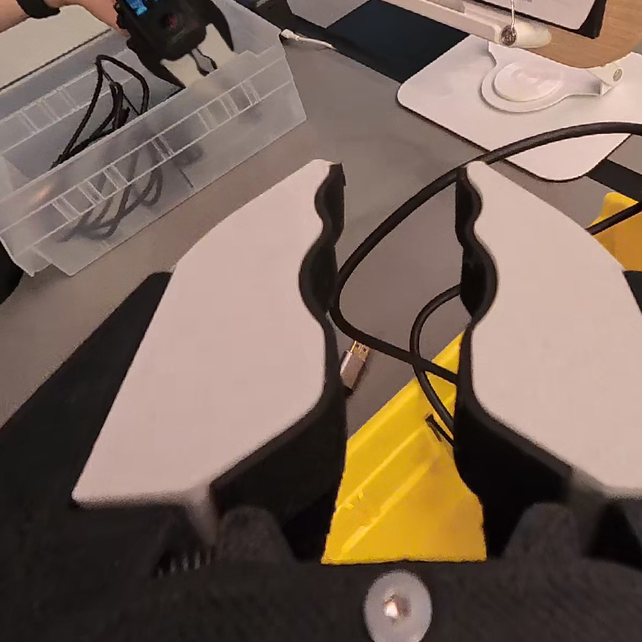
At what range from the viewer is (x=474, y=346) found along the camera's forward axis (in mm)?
81

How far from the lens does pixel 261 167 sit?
0.563 meters

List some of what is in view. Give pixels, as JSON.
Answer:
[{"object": "clear plastic bin", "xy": [132, 145]}, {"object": "loose cable", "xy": [431, 189]}]

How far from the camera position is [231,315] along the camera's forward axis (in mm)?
91

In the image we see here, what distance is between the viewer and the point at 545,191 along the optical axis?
41.7cm

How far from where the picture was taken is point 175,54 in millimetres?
475

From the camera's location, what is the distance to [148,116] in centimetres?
49.1

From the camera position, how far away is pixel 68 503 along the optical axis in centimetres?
7.2
